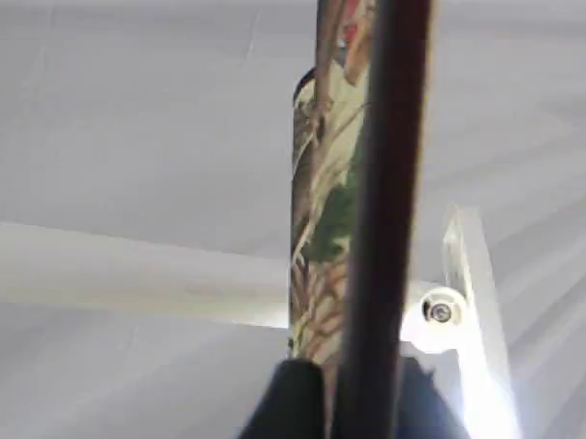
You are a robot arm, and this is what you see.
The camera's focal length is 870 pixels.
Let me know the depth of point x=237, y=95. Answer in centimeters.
110.6 cm.
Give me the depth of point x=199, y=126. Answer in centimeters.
111.0 cm.
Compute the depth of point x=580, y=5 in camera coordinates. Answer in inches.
44.9 in.
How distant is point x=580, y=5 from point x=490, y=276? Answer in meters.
0.914 m.
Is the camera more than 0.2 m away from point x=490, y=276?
Yes.
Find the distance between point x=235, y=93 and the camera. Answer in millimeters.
1105 mm.
